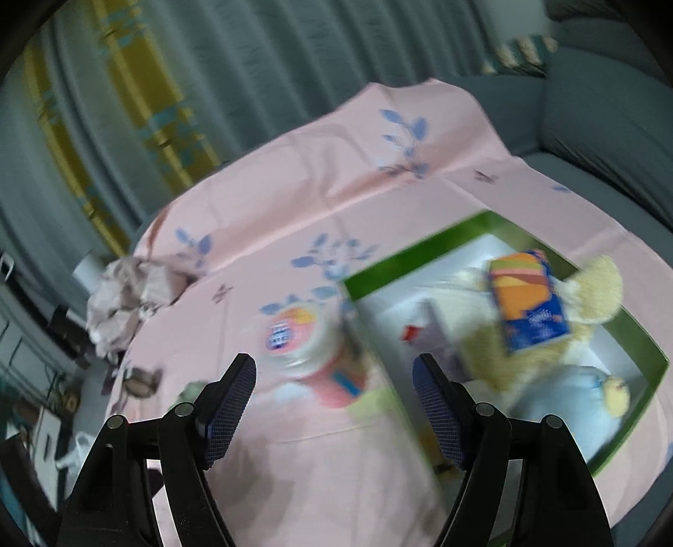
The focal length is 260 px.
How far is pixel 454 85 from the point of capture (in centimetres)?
53.4

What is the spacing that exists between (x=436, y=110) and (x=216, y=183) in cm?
57.3

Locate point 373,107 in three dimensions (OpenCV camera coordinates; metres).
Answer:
(0.086, -0.393, 0.525)

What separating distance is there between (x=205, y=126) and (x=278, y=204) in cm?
63.1

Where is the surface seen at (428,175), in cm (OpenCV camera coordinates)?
(21.3, -23.0, 55.6)

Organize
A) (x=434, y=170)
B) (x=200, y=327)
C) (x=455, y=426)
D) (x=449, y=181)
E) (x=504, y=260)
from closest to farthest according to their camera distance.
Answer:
(x=455, y=426) < (x=504, y=260) < (x=200, y=327) < (x=449, y=181) < (x=434, y=170)

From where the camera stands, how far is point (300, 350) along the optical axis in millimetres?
187

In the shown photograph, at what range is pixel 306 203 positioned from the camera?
60.3 centimetres

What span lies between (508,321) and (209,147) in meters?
1.132

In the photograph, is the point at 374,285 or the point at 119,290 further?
the point at 119,290

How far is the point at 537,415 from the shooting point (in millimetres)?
104

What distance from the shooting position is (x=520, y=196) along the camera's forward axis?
1.293 feet

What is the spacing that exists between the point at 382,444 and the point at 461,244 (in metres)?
0.238

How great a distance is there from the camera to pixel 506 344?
15.4 cm

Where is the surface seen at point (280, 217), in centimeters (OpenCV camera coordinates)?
(-13.4, -13.5, 60.8)

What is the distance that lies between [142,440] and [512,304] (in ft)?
0.708

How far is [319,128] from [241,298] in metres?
0.436

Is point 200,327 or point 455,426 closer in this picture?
point 455,426

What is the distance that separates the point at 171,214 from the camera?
2.000 ft

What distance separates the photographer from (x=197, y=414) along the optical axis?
0.066 meters

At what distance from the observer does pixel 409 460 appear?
178 millimetres

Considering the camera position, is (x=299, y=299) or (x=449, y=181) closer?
(x=299, y=299)

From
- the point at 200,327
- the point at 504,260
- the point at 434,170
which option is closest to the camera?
the point at 504,260
